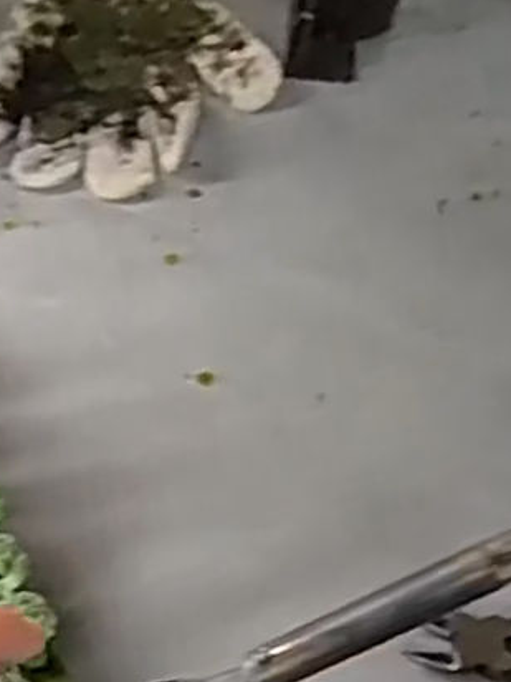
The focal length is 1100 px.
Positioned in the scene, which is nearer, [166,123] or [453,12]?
[166,123]

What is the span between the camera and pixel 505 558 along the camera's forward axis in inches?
12.63

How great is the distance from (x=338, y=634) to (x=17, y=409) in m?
0.207

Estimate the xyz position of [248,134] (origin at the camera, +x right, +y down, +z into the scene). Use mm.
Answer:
(-4, -109, 605)

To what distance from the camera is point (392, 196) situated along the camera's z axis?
23.37 inches

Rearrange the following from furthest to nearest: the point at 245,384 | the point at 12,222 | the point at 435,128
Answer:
1. the point at 435,128
2. the point at 12,222
3. the point at 245,384

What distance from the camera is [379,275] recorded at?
1.817 feet

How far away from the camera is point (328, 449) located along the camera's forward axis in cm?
47.4

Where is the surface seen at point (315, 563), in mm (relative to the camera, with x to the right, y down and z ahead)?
(23, 86, 425)

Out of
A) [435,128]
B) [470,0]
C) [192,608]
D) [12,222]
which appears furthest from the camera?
[470,0]

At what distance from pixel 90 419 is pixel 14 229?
120 mm

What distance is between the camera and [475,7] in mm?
693

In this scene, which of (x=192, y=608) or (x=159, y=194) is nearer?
(x=192, y=608)

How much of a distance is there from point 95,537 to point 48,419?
0.066 m

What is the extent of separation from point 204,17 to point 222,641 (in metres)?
0.388

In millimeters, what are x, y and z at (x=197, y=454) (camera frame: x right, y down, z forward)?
(-25, 48, 469)

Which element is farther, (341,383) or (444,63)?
(444,63)

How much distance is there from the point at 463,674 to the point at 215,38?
0.387 m

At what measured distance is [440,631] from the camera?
1.372 ft

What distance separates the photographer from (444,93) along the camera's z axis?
64.6cm

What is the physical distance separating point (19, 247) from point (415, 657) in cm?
27.1

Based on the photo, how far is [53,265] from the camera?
53.0 centimetres

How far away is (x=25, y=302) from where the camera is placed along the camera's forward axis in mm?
515
